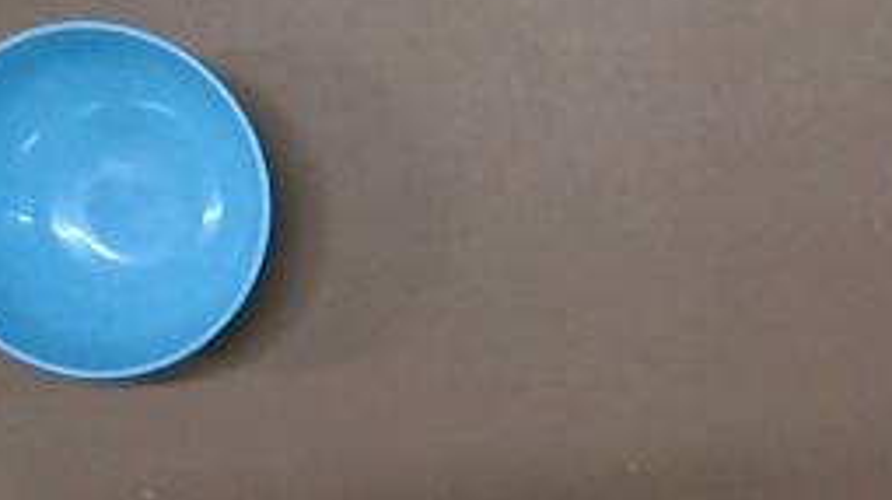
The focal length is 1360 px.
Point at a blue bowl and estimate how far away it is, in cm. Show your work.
Position in the image: (92, 173)
Endpoints: (92, 22), (92, 375)
Apparent span = 375 - 22 = 353 px
True span: about 13.6 cm
Distance = focal length * true span / apparent span = 1360 * 13.6 / 353 = 52.4 cm
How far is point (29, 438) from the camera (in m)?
0.572
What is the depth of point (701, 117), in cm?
56.1
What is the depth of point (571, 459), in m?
0.578
